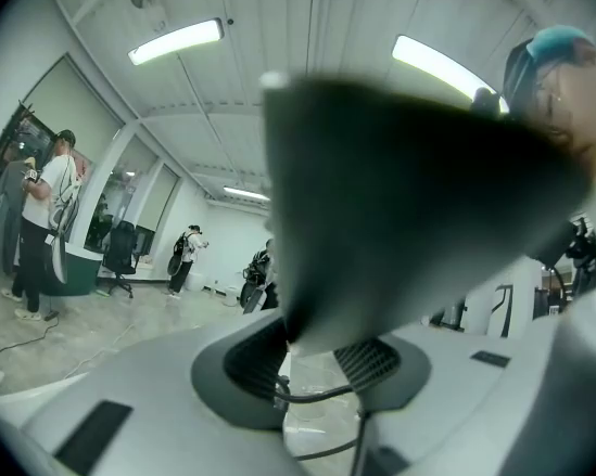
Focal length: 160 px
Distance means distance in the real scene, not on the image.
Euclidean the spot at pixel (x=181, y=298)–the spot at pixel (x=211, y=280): 1.2 m
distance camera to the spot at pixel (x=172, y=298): 2.7 m
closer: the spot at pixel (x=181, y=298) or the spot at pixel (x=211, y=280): the spot at pixel (x=181, y=298)
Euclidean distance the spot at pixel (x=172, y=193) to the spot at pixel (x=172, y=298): 2.3 m
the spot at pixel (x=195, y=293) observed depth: 3.6 m
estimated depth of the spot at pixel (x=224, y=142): 2.3 m
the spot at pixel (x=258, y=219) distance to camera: 4.4 m
